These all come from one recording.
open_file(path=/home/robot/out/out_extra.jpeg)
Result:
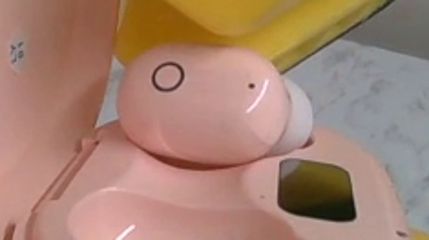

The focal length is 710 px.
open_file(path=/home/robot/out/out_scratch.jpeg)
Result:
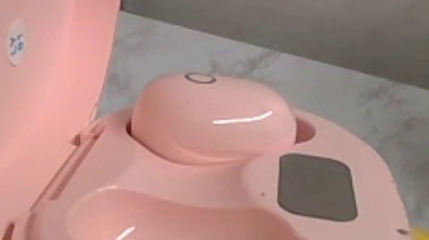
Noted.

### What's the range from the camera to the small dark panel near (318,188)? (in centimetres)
7.8cm

